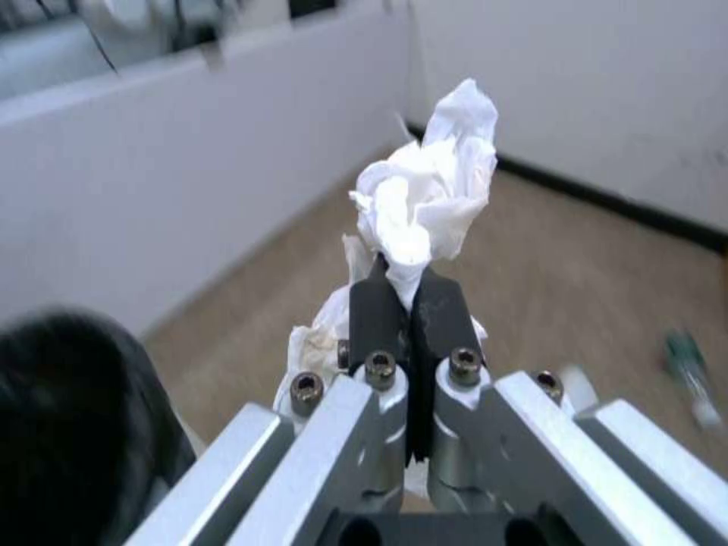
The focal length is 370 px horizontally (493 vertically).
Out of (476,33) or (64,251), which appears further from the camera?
(476,33)

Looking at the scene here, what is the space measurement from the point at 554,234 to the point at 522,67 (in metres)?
0.45

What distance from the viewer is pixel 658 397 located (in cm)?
74.0

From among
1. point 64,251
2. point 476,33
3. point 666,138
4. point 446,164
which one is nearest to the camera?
point 446,164

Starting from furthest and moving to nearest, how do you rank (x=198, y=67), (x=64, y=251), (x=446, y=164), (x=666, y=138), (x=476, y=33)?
(x=476, y=33), (x=666, y=138), (x=198, y=67), (x=64, y=251), (x=446, y=164)

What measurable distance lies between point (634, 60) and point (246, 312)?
1182 mm

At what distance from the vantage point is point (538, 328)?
0.86 m

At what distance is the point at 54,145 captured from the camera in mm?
614

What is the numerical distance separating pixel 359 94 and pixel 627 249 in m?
0.90

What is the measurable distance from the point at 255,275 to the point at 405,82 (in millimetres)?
892

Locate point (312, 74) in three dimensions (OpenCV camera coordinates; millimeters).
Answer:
(-154, -436, 1060)

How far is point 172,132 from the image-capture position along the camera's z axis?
77.4 cm

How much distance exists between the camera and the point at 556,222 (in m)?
1.13

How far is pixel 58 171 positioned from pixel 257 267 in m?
0.45

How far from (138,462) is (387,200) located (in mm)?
326

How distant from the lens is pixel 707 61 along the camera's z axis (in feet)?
3.10

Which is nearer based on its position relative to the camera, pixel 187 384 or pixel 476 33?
pixel 187 384

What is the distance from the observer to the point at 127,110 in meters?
0.69

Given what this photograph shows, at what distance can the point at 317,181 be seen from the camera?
3.903 ft

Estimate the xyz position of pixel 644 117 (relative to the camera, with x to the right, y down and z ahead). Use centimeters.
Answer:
(81.3, -34.6, 106.0)

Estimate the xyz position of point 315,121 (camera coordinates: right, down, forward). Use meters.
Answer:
(-0.154, -0.350, 1.114)

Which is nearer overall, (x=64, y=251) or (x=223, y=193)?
(x=64, y=251)

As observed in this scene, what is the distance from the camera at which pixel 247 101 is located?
2.976 feet
